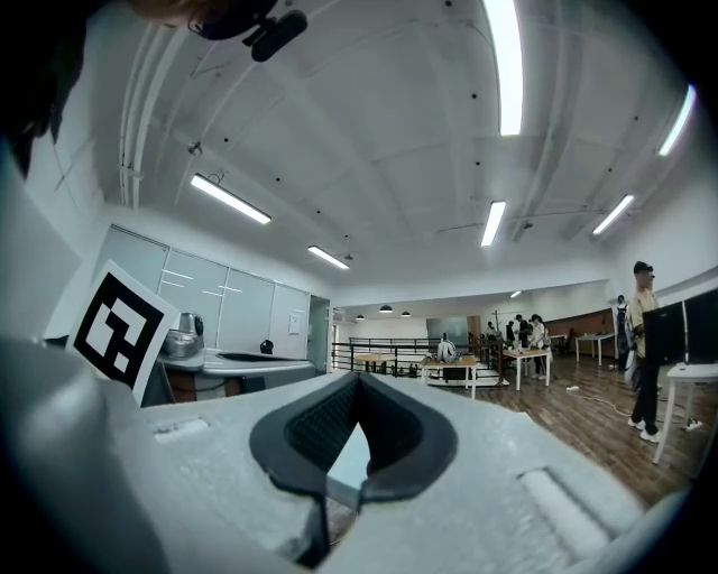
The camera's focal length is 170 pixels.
How far from the camera would you say the surface at column 467, row 265 is? 12.2 ft.
Give me the range from the camera to the surface at column 498, row 186. 6.9 ft.
How much distance separates the camera from the surface at column 394, row 193? 8.8 ft.
The surface at column 281, row 179 and the surface at column 393, row 281: distance? 11.3 ft.
